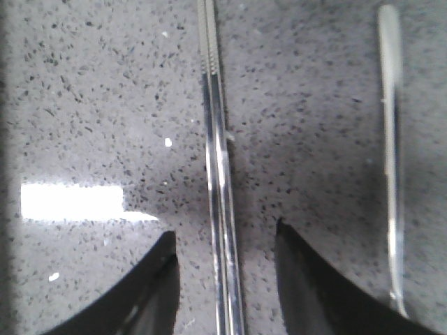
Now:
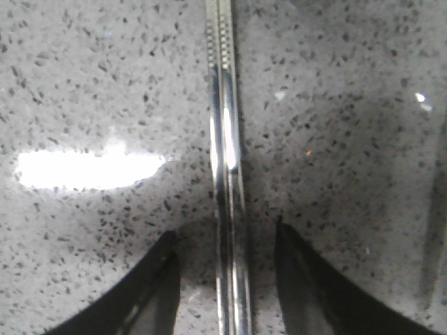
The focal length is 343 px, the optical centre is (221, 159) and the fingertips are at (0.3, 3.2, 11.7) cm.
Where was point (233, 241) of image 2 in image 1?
[222, 207]
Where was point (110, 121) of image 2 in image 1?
[131, 114]
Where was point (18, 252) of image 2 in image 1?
[58, 216]
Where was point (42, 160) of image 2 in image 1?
[79, 144]
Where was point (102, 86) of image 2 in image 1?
[125, 89]
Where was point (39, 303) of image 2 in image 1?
[72, 259]
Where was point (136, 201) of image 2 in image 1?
[149, 174]
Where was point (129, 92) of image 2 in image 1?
[145, 93]
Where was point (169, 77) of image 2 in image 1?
[173, 82]
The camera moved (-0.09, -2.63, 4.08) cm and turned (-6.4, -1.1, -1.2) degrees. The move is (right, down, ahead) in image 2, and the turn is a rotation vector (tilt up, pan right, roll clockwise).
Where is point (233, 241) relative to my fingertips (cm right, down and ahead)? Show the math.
In image 1: (222, 207)
Lens distortion: small
Corrected for the turn = (222, 207) rotated by (6.4, 1.1, 1.2) degrees = (228, 168)
Disparity in y = 168 - 241 = -73 px
Pixels from centre = 168 - 159 = 9 px
Depth = (focal length * move down - pixels from centre * move ahead) / disparity = (343 * (-2.63) - 9 * 4.08) / (-73) = (-902.09 - 36.72) / (-73) = -938.81 / (-73) = 12.9 cm
Right of the camera = (x - centre x) * depth / focal length = (233 - 221) * 12.9 / 343 = 0.5 cm
Down from the camera = (y - centre y) * depth / focal length = (241 - 159) * 12.9 / 343 = 3.1 cm
From the fingertips = (right, down, depth) - fingertips = (0.5, 3.1, 12.9) - (0.3, 3.2, 11.7) = (0.2, -0.1, 1.2) cm
Between the fingers? maybe
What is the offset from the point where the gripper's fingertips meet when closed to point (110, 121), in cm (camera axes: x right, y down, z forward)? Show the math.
In image 1: (131, 114)
Lens distortion: small
Corrected for the turn = (131, 114) rotated by (6.4, 1.1, 1.2) degrees = (138, 73)
Disparity in y = 73 - 121 = -48 px
Pixels from centre = 73 - 159 = -86 px
Depth = (focal length * move down - pixels from centre * move ahead) / disparity = (343 * (-2.63) - (-86) * 4.08) / (-48) = (-902.09 - (-350.88)) / (-48) = -551.21 / (-48) = 11.5 cm
Right of the camera = (x - centre x) * depth / focal length = (110 - 221) * 11.5 / 343 = -3.7 cm
Down from the camera = (y - centre y) * depth / focal length = (121 - 159) * 11.5 / 343 = -1.3 cm
From the fingertips = (right, down, depth) - fingertips = (-3.7, -1.3, 11.5) - (0.3, 3.2, 11.7) = (-4.0, -4.5, -0.2) cm
Between the fingers? no
